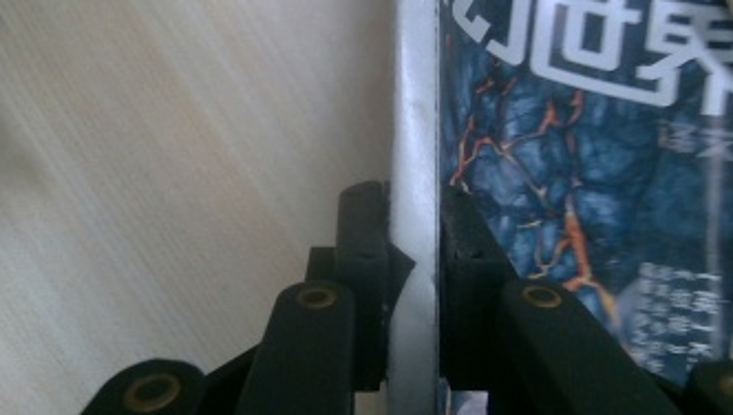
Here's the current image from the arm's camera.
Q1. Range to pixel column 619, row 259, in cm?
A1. about 17.6 cm

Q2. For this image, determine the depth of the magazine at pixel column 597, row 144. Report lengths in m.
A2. about 0.175 m

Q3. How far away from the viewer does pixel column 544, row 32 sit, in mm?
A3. about 172 mm

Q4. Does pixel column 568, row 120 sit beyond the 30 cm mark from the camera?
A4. no

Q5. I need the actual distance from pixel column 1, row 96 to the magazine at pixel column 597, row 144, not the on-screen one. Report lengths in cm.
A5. about 20.9 cm

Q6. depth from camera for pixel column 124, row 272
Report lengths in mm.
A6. about 162 mm

